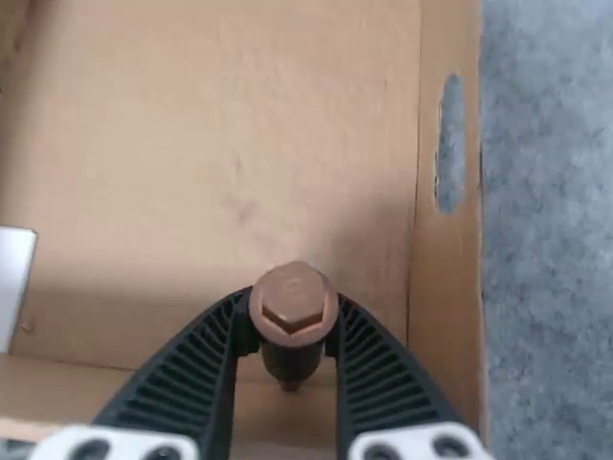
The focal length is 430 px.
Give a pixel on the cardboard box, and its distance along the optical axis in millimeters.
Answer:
(240,144), 187 millimeters

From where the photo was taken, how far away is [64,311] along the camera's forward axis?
17.5cm

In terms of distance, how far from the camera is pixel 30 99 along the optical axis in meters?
0.195

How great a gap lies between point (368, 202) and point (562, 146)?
85 mm

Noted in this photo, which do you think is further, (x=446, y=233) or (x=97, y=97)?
(x=97, y=97)

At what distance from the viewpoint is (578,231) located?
175mm

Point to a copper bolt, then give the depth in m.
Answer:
(292, 300), 0.106 m

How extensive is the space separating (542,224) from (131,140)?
6.95 inches

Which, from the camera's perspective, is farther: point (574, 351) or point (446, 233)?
point (574, 351)

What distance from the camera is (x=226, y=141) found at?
0.187 m

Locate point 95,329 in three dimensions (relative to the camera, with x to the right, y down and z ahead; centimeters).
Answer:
(-8.8, 4.0, 17.4)

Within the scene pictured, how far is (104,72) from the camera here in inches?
7.73

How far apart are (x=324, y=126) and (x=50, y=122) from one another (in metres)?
0.121

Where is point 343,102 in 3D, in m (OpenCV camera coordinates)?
(0.012, -0.056, 0.189)

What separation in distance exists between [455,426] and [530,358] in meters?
0.106

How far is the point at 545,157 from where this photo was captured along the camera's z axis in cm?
18.1

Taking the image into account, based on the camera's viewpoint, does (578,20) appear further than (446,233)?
Yes

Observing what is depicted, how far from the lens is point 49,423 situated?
105 mm

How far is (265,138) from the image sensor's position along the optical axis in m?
0.187
